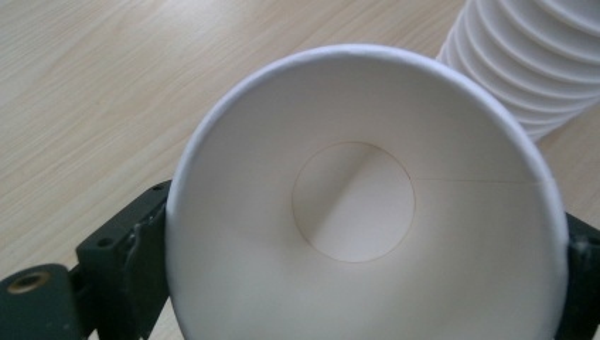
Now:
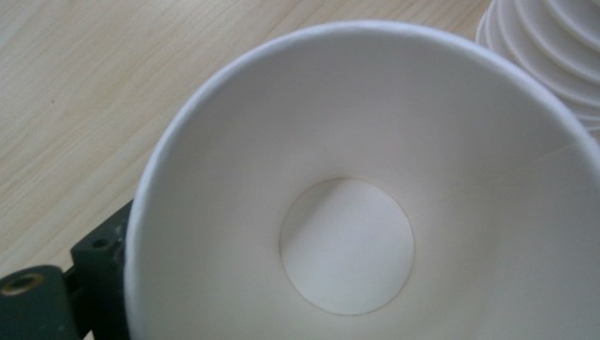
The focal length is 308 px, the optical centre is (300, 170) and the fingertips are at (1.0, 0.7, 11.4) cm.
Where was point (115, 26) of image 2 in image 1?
[153, 49]
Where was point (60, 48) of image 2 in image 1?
[106, 63]
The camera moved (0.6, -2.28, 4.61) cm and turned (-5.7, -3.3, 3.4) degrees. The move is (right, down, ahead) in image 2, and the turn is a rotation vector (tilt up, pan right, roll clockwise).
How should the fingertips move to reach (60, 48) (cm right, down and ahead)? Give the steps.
In image 1: (106, 63)
Lens distortion: small
Corrected for the turn = (106, 63) rotated by (5.7, 3.3, -3.4) degrees = (116, 43)
Parallax in x = 116 - 60 = 56 px
Pixels from centre = 116 - 300 = -184 px
Depth = (focal length × move right - pixels from centre × move ahead) / parallax = (308 × 0.6 - (-184) × 4.61) / 56 = (184.8 - (-848.24)) / 56 = 1033.04 / 56 = 18.4 cm
Right of the camera ≈ -14.5 cm
Down from the camera ≈ -7.3 cm
From the fingertips = (right, down, depth) - fingertips = (-14.5, -7.3, 18.4) - (1.0, 0.7, 11.4) = (-15.5, -8.0, 7.0) cm
Would the fingertips close on that exact spot? no
